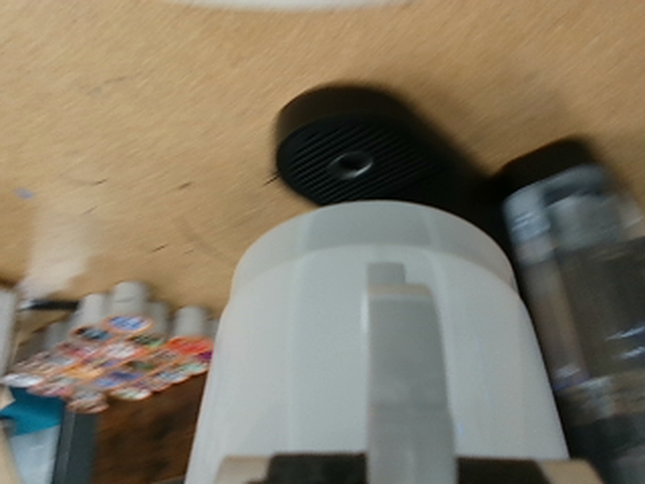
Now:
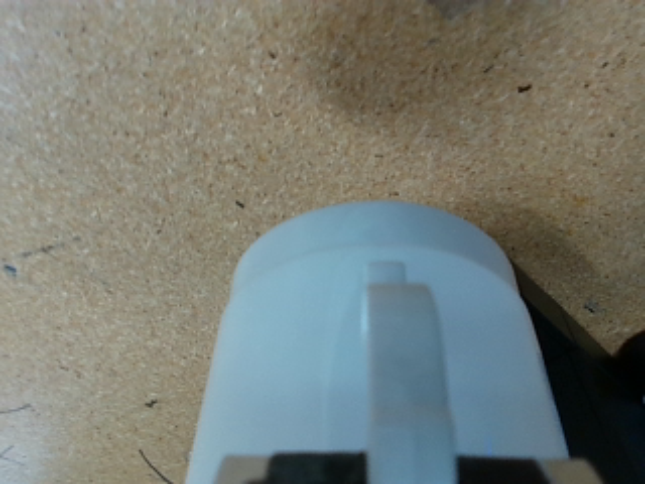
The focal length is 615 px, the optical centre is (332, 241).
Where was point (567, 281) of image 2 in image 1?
[460, 120]
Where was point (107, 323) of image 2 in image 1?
[159, 128]
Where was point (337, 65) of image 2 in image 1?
out of view
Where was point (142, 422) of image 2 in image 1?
[179, 197]
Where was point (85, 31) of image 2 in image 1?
out of view
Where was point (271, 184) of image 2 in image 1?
[261, 45]
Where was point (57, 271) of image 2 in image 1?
[128, 92]
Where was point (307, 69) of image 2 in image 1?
out of view
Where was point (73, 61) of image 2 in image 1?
out of view
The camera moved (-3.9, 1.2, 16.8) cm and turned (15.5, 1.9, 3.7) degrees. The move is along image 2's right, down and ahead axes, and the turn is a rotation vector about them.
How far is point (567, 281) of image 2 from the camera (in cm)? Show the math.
In image 1: (460, 120)
Lens distortion: small
With the camera's turn undone = (460, 120) rotated by (-15.5, -1.9, -3.7) degrees = (434, 281)
Shift in x = 434 - 567 = -133 px
Pixels from centre = 434 - 332 = 102 px
Depth = (focal length × move right - pixels from centre × move ahead) / shift = (615 × (-3.9) - 102 × 16.8) / (-133) = (-2398.5 - 1713.6) / (-133) = -4112.1 / (-133) = 30.9 cm
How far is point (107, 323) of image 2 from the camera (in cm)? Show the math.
In image 1: (159, 128)
Lens distortion: small
With the camera's turn undone = (159, 128) rotated by (-15.5, -1.9, -3.7) degrees = (137, 307)
Shift in x = 137 - 107 = 30 px
Pixels from centre = 137 - 332 = -195 px
Depth = (focal length × move right - pixels from centre × move ahead) / shift = (615 × (-3.9) - (-195) × 16.8) / 30 = (-2398.5 - (-3276)) / 30 = 877.5 / 30 = 29.2 cm
